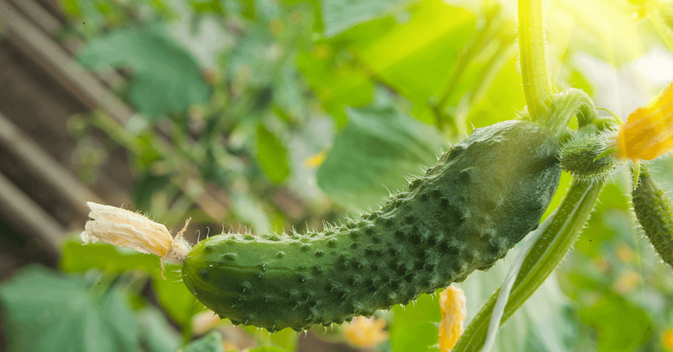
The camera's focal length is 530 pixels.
the cucumber seen at <387, 239> measured length:
11cm
the cucumber seen at <387, 239> camera distance:
15cm
Euclidean the cucumber stem seen at <568, 111>–the cucumber seen at <387, 239>:
6cm
the withered white blossom seen at <133, 233> real-world length:
3cm
